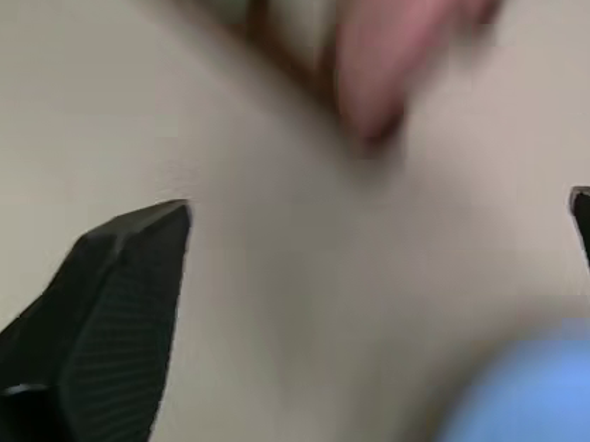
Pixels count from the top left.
> Estimate depth: point <109, 257>. [centimetres] Just the number.
7.2
> Report the point-to-point distance between point <129, 391> and point <103, 338>. [centimetres] Just the number.
1.0
> Let me know the depth of point <129, 391>. [centimetres] Just the number.
7.4
> In this picture, how far from the camera is point <103, 338>? [centimetres] Just the number.
6.8
